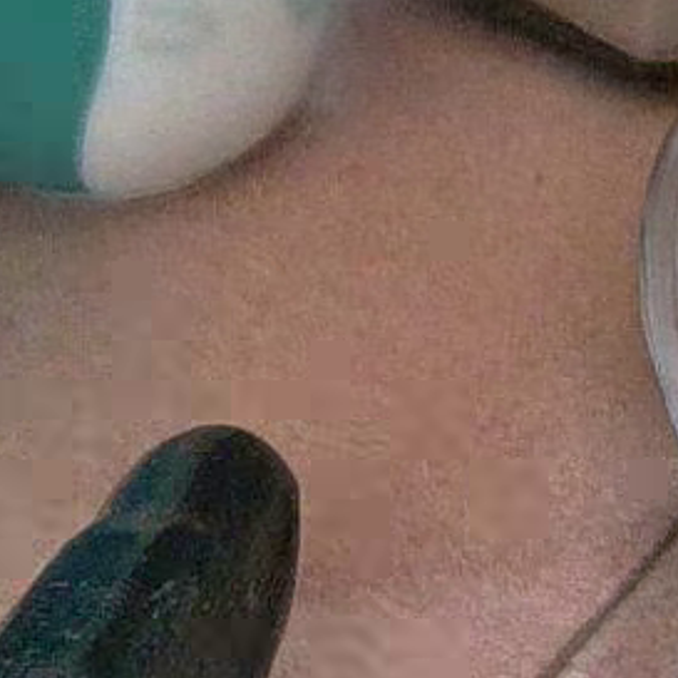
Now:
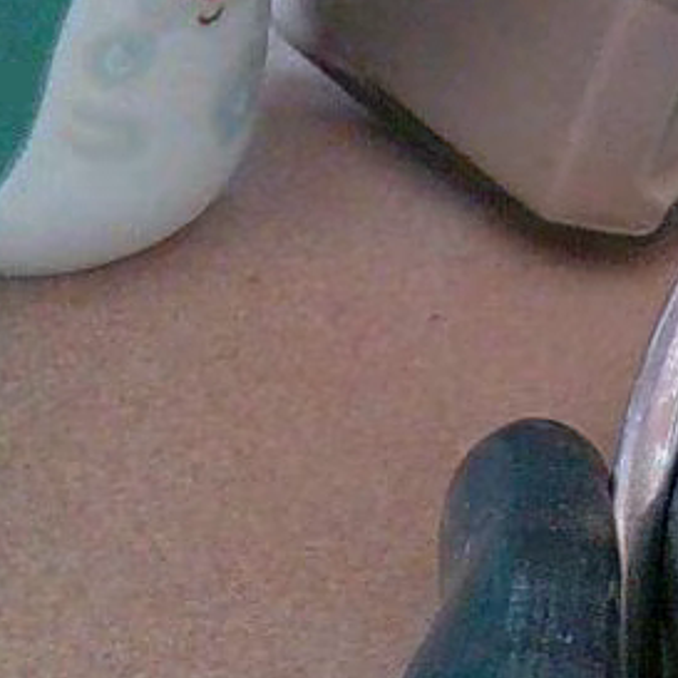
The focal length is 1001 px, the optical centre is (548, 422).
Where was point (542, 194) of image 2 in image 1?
[633, 35]
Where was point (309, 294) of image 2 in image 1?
[409, 174]
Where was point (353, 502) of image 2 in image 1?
[478, 365]
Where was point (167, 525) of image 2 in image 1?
[300, 407]
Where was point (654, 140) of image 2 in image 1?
out of view
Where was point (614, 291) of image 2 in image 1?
out of view
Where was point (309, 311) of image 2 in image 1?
[411, 190]
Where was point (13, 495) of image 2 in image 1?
[155, 397]
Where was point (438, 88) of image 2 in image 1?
out of view
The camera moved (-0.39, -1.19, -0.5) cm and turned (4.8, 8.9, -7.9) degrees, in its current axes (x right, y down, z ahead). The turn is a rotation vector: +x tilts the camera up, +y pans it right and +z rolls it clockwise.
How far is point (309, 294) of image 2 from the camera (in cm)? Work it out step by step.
In image 1: (409, 174)
Lens distortion: small
Corrected for the turn = (409, 174) rotated by (-4.8, -8.9, 7.9) degrees = (281, 227)
Parallax in y = 227 - 294 = -67 px
Pixels from centre = 227 - 422 = -195 px
Depth = (focal length * move down - pixels from centre * move ahead) / parallax = (1001 * (-1.19) - (-195) * (-0.5)) / (-67) = (-1191.19 - 97.5) / (-67) = -1288.69 / (-67) = 19.2 cm
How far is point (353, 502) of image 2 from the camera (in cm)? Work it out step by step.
In image 1: (478, 365)
Lens distortion: small
Corrected for the turn = (478, 365) rotated by (-4.8, -8.9, 7.9) degrees = (322, 428)
Parallax in y = 428 - 502 = -74 px
Pixels from centre = 428 - 422 = 6 px
Depth = (focal length * move down - pixels from centre * move ahead) / parallax = (1001 * (-1.19) - 6 * (-0.5)) / (-74) = (-1191.19 - (-3)) / (-74) = -1188.19 / (-74) = 16.1 cm
